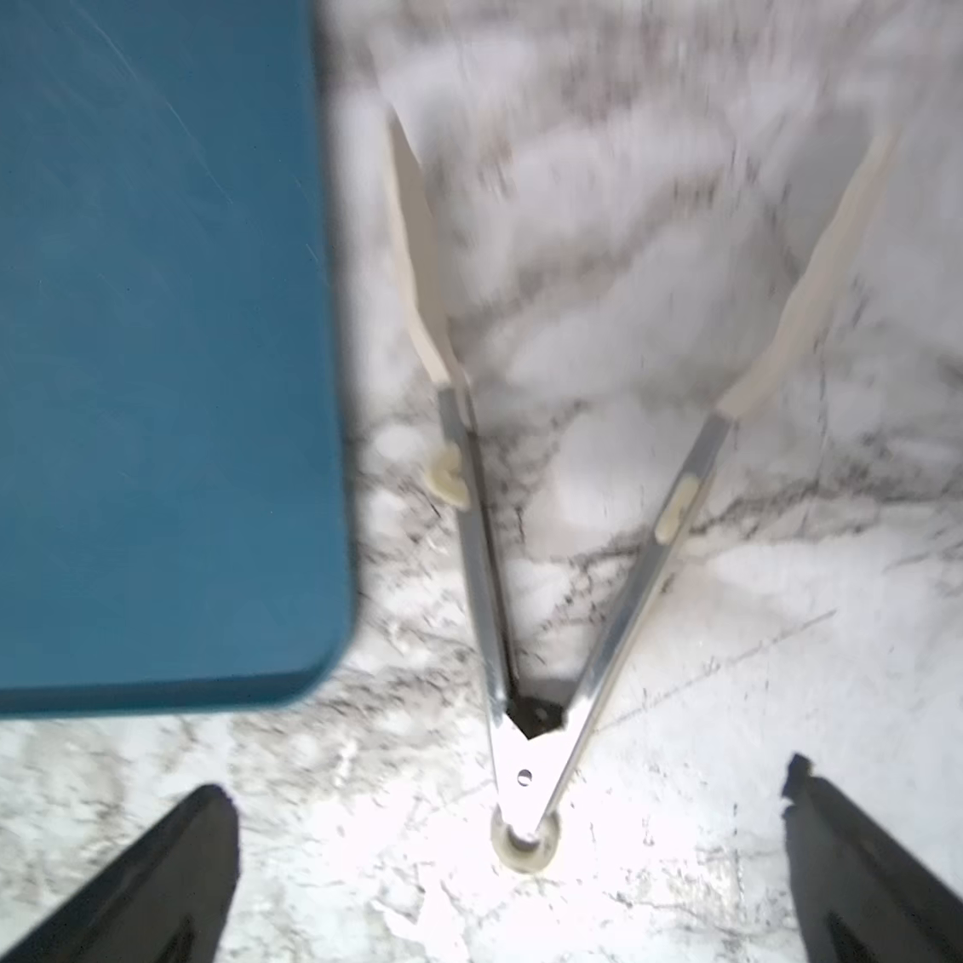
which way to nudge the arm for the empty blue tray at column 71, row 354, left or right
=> left
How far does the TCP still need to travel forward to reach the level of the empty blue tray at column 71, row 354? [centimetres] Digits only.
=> 18.8
